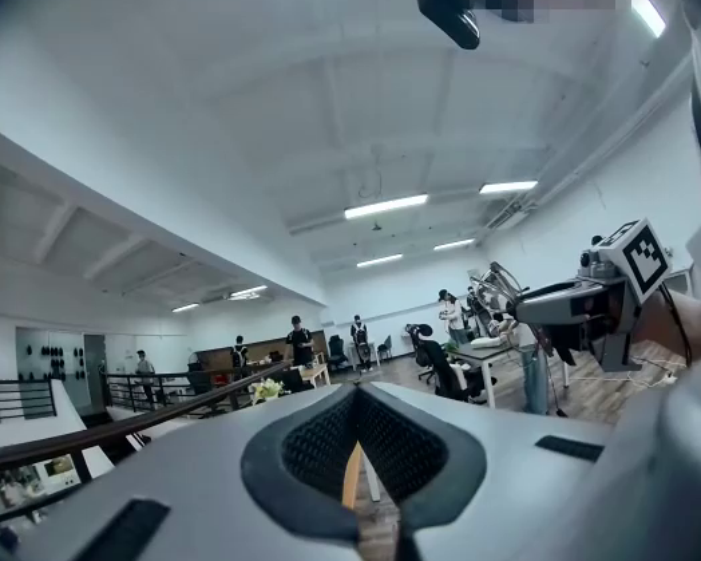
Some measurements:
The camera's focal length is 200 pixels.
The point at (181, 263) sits 4.1m from the camera.
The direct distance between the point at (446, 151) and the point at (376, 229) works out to 1.9m.
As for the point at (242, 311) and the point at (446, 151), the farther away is the point at (242, 311).
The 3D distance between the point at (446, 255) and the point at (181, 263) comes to 7.6m.
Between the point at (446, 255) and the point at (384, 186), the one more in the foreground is the point at (384, 186).
